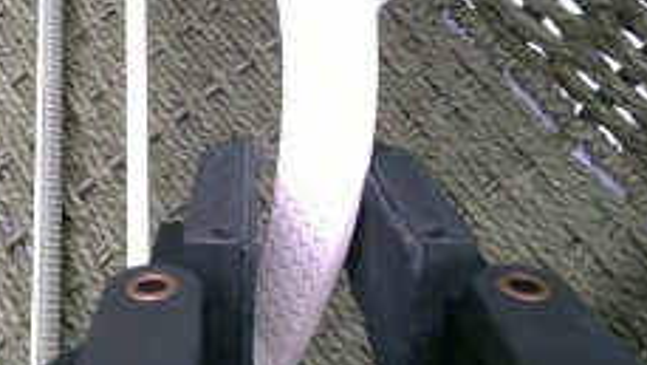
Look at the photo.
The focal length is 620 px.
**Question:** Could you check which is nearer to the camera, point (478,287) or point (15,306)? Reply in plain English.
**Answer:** From the camera's viewpoint, the closer of point (478,287) and point (15,306) is point (478,287).

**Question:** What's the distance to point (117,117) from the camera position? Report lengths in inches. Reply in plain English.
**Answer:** Point (117,117) has a depth from the camera of 7.4 in.

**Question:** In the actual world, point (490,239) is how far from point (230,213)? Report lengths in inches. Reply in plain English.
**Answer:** The segment joining point (490,239) and point (230,213) has a length of 4.4 in.

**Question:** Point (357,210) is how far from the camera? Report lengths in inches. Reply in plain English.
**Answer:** The camera depth at point (357,210) is 3.6 in.

